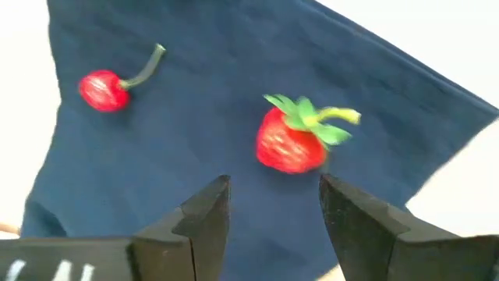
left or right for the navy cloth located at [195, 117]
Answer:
Left.
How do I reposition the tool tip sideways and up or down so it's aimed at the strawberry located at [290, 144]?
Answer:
Move 5 millimeters to the right and 14 millimeters up to align with the strawberry located at [290, 144].
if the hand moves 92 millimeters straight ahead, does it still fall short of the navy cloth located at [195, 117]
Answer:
no
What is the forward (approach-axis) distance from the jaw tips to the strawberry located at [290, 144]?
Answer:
Still 10 millimeters.
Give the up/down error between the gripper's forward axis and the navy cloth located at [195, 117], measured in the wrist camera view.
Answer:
Shift 17 millimeters up to line up.
